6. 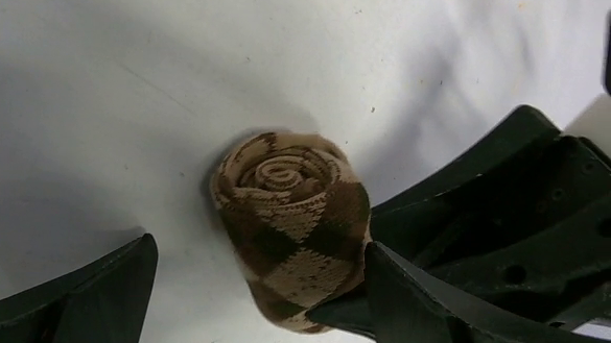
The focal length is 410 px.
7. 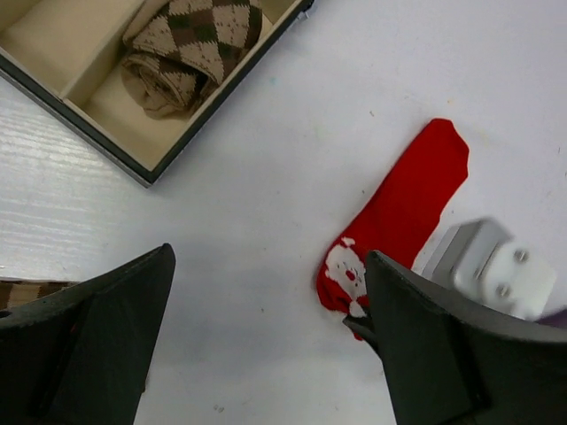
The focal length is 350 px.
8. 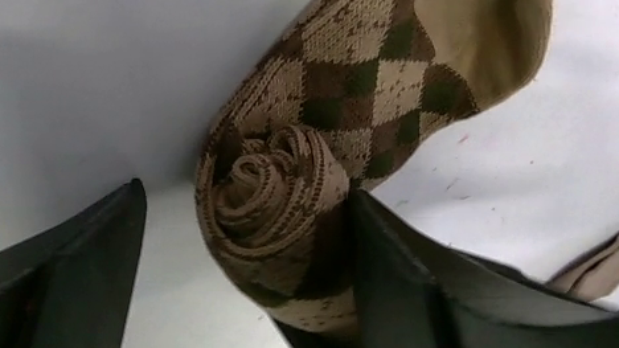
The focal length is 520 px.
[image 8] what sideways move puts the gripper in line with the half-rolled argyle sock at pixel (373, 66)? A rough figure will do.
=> 0.04 m to the right
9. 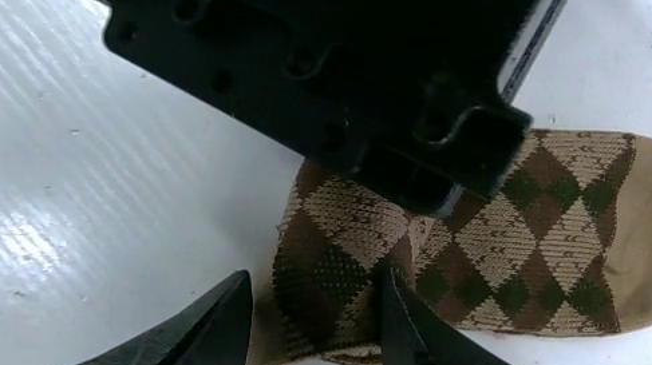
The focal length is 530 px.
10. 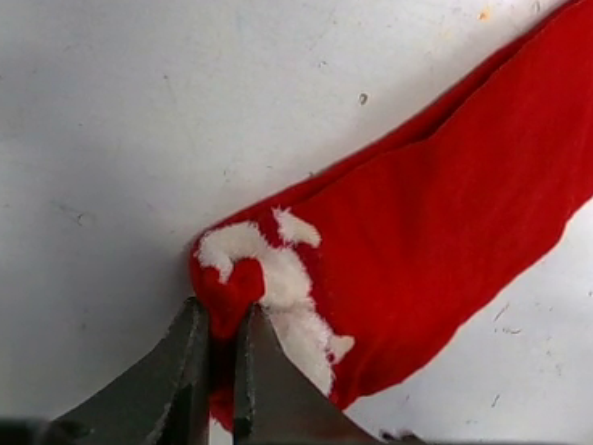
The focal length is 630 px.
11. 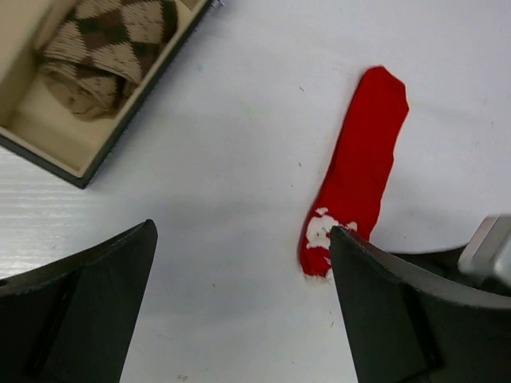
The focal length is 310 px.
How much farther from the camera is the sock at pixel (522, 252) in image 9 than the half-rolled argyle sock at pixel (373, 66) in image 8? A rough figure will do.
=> 0.04 m
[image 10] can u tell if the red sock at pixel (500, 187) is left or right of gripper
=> right
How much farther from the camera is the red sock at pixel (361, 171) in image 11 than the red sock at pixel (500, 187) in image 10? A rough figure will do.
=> 0.15 m
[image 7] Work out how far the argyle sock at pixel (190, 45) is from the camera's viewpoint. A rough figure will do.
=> about 0.20 m
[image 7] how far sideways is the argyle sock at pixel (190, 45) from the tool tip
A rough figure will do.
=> 0.05 m to the left
